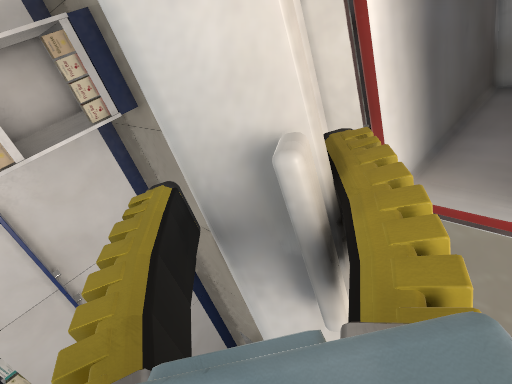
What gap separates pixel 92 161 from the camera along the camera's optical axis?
196.2 centimetres

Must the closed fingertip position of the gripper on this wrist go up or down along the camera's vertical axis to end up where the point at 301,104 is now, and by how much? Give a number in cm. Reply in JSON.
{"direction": "up", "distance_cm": 2.2}

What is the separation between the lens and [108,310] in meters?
0.084

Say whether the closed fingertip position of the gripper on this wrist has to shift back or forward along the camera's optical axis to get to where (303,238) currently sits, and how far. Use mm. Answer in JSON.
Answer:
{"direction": "back", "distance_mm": 48}

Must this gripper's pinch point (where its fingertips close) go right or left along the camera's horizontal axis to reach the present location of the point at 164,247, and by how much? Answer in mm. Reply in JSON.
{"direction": "left", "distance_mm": 29}

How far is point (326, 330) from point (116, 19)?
12.7 centimetres

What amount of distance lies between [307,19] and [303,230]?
0.258m

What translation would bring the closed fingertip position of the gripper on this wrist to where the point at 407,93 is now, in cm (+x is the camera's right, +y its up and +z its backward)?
(15.1, 9.8, -19.5)

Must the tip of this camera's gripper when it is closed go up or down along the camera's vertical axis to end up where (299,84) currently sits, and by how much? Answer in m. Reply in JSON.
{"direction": "up", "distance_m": 0.026}

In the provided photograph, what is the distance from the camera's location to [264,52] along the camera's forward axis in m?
0.078

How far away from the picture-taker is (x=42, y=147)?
54.64 inches

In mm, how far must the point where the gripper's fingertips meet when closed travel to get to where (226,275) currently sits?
2009

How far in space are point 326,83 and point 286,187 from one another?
26.2 cm

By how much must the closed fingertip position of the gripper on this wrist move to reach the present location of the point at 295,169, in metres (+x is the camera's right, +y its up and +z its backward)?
(0.010, 0.005, 0.060)

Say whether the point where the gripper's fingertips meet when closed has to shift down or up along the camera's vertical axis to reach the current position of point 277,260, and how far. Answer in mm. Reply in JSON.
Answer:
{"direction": "down", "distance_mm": 24}

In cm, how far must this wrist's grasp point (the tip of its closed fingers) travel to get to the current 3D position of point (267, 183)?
4.0

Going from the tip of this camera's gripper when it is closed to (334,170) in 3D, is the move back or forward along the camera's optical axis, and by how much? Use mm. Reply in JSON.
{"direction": "back", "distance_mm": 30}

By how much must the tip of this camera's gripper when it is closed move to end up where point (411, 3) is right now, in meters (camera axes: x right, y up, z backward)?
(0.141, 0.171, -0.165)

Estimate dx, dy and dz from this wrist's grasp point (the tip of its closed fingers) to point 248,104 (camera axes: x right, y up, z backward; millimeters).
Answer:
(-2, 23, 53)

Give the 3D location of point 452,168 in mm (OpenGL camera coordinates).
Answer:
(214, 26, -367)
